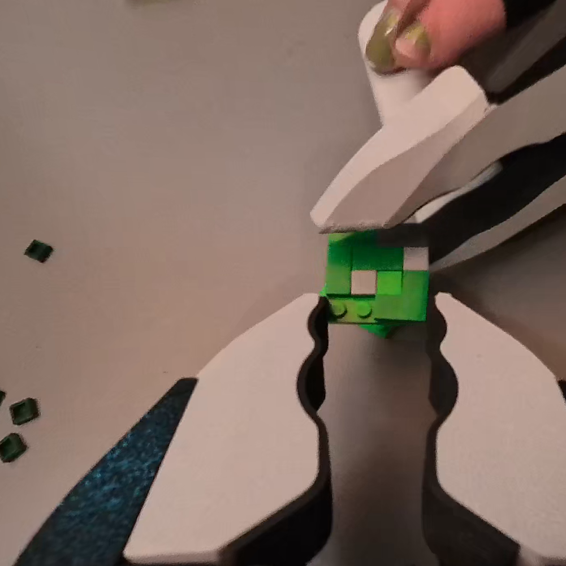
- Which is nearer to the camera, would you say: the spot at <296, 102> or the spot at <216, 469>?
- The spot at <216, 469>
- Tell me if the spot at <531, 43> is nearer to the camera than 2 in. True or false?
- False
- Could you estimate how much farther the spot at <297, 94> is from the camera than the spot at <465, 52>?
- 4.7 in
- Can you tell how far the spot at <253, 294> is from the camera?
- 7.7 in
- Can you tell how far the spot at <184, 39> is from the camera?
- 10.5 in
